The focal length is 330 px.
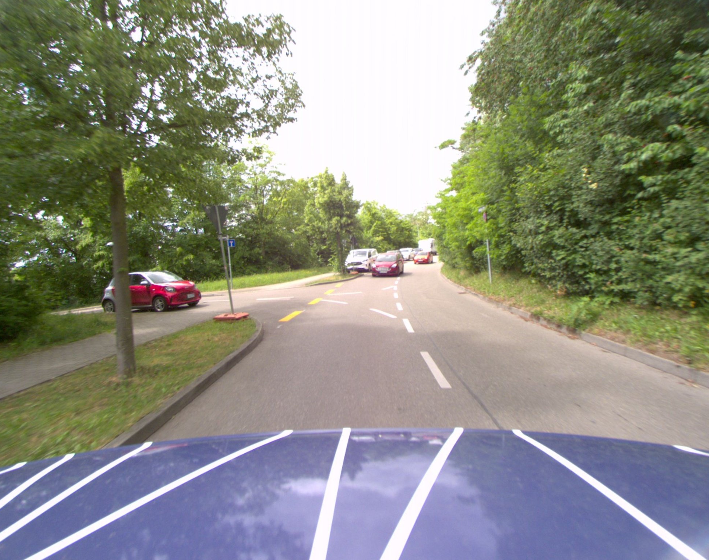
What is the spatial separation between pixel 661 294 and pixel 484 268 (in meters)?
9.08

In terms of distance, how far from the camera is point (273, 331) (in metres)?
7.88

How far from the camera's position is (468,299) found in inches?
486

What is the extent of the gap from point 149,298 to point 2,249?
16.9ft

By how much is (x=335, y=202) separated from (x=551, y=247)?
16222 mm

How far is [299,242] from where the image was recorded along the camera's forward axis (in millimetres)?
34634

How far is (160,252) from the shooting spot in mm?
24749

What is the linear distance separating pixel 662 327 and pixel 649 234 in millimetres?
1413

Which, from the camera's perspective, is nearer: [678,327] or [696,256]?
[696,256]

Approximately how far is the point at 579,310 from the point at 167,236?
26520 millimetres

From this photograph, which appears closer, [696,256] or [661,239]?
[696,256]

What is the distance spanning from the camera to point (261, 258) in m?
30.0

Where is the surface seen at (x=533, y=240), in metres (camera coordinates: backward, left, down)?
(-7.88, -4.21, -0.94)

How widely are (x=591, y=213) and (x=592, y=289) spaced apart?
1.41 m

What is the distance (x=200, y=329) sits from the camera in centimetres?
792

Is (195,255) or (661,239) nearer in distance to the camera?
(661,239)

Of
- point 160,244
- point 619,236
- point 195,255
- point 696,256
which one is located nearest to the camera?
point 696,256

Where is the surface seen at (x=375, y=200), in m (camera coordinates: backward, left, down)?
(-58.70, -3.78, -14.30)

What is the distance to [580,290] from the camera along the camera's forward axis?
279 inches

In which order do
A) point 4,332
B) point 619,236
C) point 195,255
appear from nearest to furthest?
point 619,236
point 4,332
point 195,255

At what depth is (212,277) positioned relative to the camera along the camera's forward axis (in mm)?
26718

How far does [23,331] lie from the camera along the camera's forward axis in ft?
21.7

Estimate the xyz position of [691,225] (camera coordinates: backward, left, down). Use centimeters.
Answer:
(-450, -449, -74)
